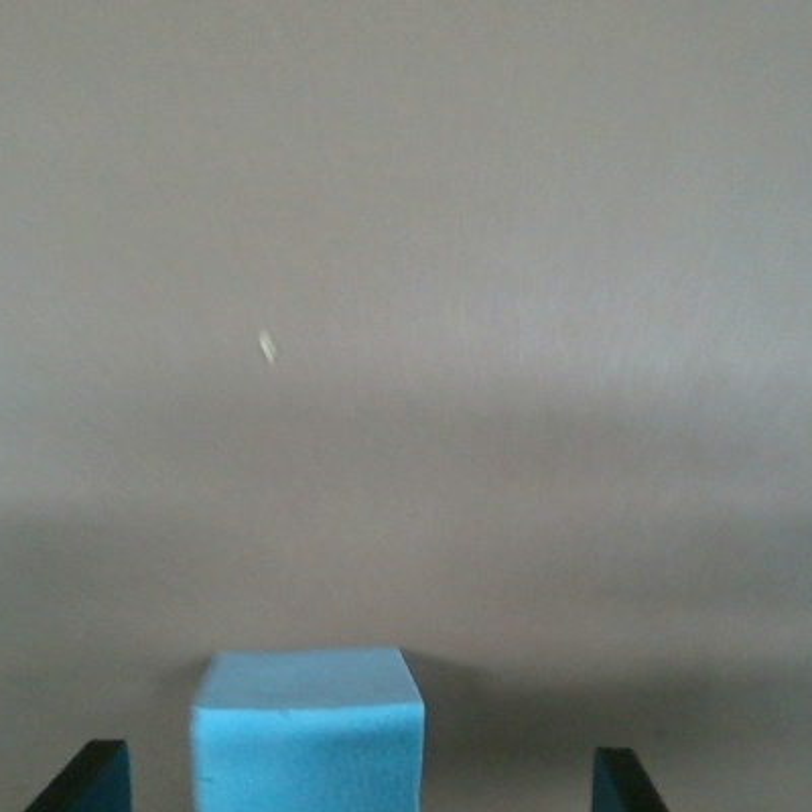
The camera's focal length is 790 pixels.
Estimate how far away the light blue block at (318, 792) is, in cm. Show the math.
True span ~ 5.5 cm
Edge pixels: (194, 795), (420, 790)
Span in pixels = sqrt((420 - 194)**2 + (795 - 790)**2) = 226 px
Distance = focal length * true span / span in pixels = 790 * 5.5 / 226 = 19.2 cm
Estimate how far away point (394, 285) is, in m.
0.25
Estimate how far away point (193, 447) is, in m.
0.24
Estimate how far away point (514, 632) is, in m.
0.26
